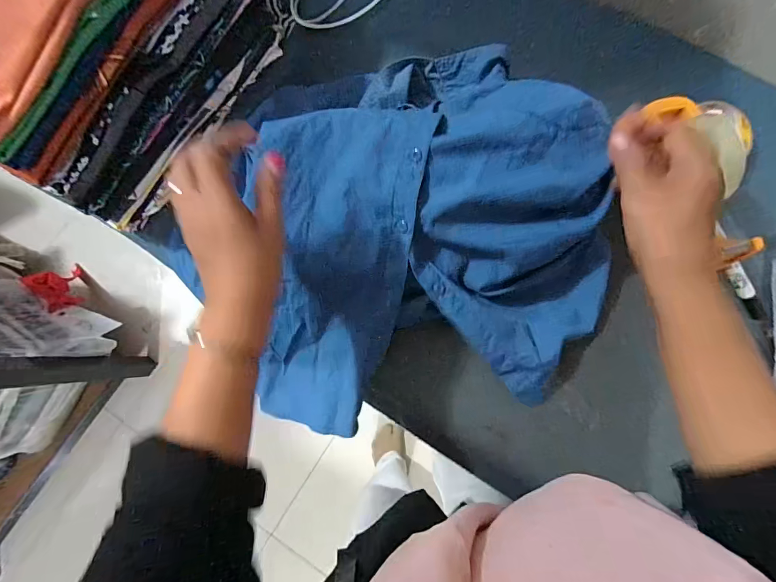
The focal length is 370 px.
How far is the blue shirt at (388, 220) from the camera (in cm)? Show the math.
Edges: (353, 77), (353, 435)
Real size: about 38.1 cm
Size in the image = 435 - 77 = 358 px
Distance from the camera = focal length * real size / size in the image = 370 * 38.1 / 358 = 39.4 cm
